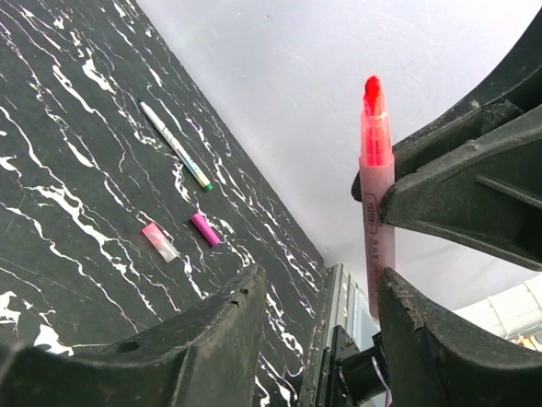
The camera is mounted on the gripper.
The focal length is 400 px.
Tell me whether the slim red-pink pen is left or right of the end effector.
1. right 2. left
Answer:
1
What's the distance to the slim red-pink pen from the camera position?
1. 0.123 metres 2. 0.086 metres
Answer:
1
